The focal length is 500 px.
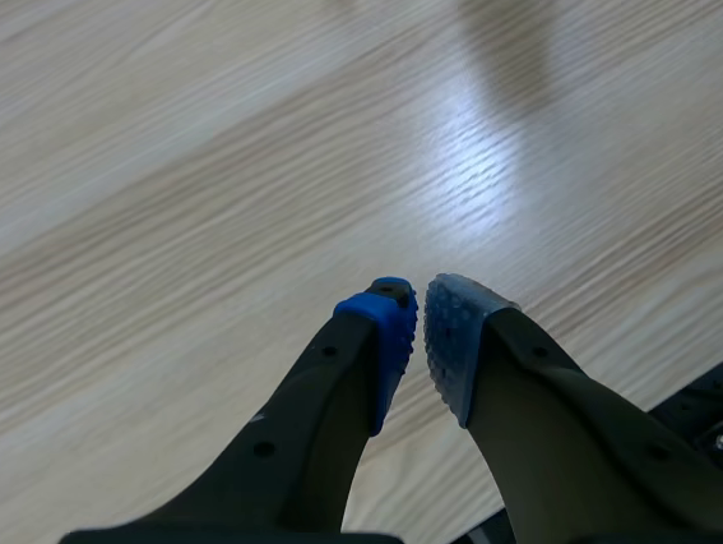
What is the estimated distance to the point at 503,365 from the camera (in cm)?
9.8

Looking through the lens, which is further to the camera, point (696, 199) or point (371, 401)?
point (696, 199)

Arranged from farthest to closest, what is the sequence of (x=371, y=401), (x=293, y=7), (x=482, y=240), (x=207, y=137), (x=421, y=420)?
(x=293, y=7) > (x=207, y=137) > (x=482, y=240) > (x=421, y=420) > (x=371, y=401)

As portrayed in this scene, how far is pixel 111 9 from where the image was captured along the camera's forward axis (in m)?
0.29

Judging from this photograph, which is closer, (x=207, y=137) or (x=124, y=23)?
(x=207, y=137)

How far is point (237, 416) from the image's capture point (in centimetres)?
19.6

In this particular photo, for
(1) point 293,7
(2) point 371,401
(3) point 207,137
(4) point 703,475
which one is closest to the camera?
(4) point 703,475

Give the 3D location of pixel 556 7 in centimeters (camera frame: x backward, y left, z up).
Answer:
(-24.0, -9.5, 12.9)

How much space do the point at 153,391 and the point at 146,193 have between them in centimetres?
9.5

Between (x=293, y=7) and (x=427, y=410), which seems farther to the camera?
(x=293, y=7)

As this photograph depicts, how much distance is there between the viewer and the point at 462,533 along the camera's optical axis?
0.17 metres

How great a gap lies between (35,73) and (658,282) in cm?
33.4

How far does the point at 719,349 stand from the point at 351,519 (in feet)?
0.48

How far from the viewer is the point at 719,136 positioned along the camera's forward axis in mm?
202

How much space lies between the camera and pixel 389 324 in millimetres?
112

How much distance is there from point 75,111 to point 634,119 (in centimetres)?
27.6

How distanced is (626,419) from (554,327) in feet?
0.39

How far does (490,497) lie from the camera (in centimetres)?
17.1

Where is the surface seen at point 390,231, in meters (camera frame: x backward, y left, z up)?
(-0.213, -0.013, 0.017)

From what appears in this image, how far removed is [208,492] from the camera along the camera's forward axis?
0.06 m

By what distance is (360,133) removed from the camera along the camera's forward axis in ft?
0.77

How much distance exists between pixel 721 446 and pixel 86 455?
39.5 centimetres

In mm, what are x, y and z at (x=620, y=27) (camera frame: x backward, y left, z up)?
(-230, -122, 115)
